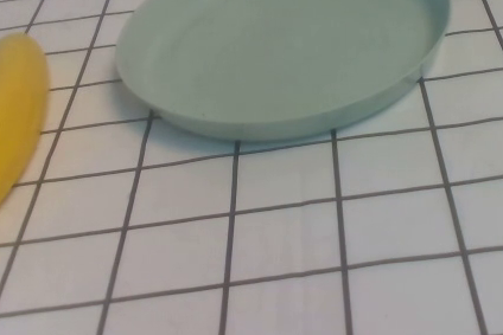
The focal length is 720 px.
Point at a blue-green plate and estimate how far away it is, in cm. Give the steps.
Pixel: (286, 40)
Opposite edges: (118, 67), (449, 16)
Apparent size = √((449 − 118)² + (67 − 16)²) = 335 px
Actual size ≈ 18.3 cm
Distance = focal length × actual size / apparent size = 720 × 18.3 / 335 = 39.3 cm
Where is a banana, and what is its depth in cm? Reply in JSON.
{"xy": [12, 66], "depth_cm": 37.7}
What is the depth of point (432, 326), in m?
0.269
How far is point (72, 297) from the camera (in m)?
0.300
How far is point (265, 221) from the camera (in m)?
0.319
